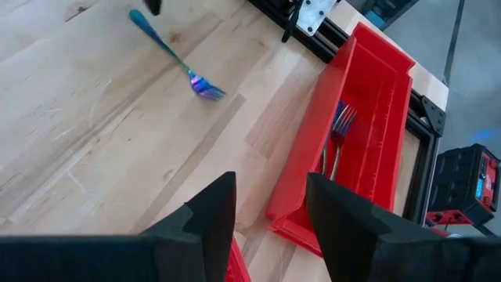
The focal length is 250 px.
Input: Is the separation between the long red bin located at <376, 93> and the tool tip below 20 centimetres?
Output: no
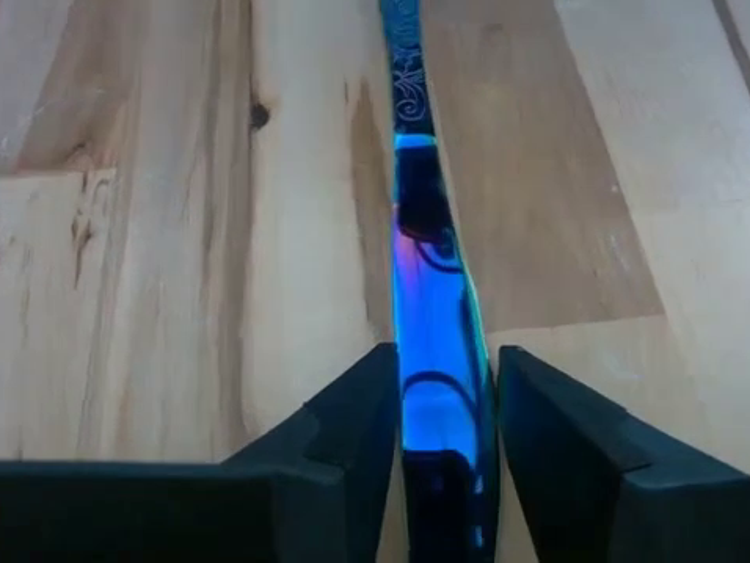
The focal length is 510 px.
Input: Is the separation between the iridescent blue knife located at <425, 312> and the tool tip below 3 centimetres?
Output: yes
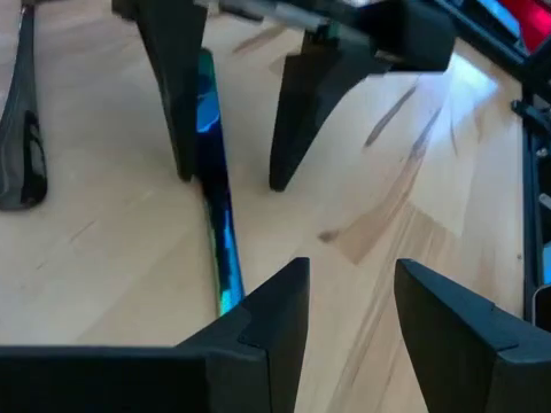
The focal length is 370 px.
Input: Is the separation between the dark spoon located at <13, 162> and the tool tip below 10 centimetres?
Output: no
